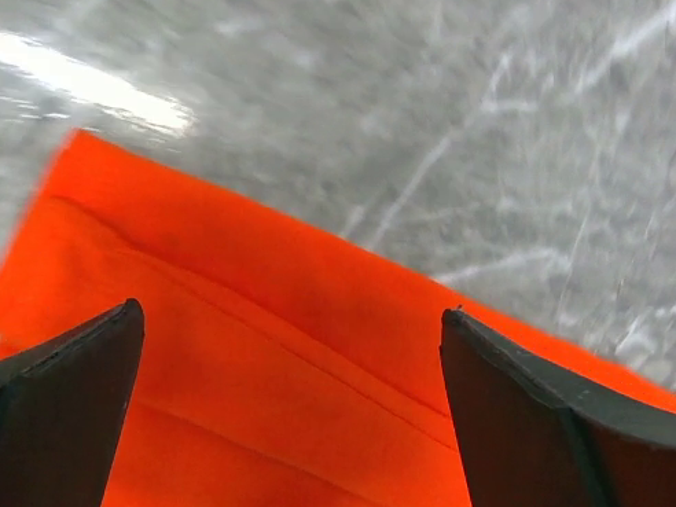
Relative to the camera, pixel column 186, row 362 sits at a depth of 20.4 centimetres.
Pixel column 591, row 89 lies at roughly 25.7 centimetres from the camera.
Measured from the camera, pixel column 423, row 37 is 22.7 centimetres away.
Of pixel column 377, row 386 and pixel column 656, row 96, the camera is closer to pixel column 377, row 386.
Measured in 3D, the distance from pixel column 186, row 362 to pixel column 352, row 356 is 6.9 centimetres.
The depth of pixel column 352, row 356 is 22.8 centimetres.
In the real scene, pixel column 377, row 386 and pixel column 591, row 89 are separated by 17.0 centimetres, point to point.
